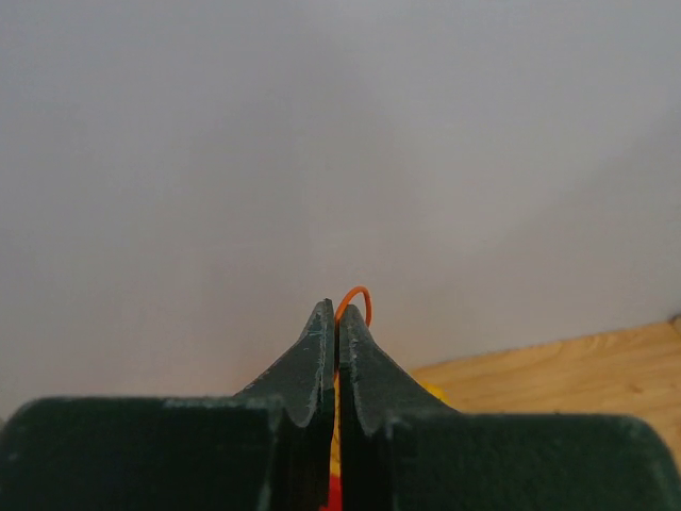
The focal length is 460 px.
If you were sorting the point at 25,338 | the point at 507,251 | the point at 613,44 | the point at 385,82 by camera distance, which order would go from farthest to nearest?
the point at 507,251 > the point at 25,338 > the point at 613,44 > the point at 385,82

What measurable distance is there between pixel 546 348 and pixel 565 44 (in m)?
0.425

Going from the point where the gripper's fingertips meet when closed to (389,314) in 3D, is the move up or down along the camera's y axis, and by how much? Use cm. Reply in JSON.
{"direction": "down", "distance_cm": 4.4}

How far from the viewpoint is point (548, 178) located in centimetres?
40.1

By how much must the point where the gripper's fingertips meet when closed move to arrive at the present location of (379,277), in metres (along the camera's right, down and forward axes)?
(0.038, 0.002, 0.289)

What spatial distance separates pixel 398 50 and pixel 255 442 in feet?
0.970

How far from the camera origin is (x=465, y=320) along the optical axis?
1.742ft

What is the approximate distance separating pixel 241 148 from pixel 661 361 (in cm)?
63.2

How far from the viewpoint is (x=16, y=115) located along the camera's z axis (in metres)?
0.260

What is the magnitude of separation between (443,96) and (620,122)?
170mm

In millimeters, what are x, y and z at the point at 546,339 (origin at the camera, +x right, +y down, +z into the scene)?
(278, 113, 616)

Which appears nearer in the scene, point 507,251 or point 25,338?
point 25,338

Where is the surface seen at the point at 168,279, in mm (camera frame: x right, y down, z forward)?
(-140, 20, 374)

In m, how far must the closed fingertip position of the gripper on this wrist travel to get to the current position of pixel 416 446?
0.117

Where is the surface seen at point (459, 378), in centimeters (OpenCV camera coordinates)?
(14.8, 15.3, 57.1)

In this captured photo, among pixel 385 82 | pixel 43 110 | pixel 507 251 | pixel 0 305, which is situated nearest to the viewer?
pixel 43 110

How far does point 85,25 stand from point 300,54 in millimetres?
115

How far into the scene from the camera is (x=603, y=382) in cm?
58.7

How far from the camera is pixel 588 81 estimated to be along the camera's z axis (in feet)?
1.117

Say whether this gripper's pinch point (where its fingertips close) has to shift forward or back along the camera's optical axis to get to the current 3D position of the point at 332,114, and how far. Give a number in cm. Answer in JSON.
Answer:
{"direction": "forward", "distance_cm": 15.9}

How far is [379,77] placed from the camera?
0.298m

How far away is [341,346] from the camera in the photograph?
106 millimetres

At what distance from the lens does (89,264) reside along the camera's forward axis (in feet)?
1.128

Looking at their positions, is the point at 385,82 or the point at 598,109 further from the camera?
the point at 598,109

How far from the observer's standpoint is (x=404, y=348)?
0.541 m

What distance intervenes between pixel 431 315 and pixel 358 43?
12.30 inches

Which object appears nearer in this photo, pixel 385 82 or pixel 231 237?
pixel 385 82
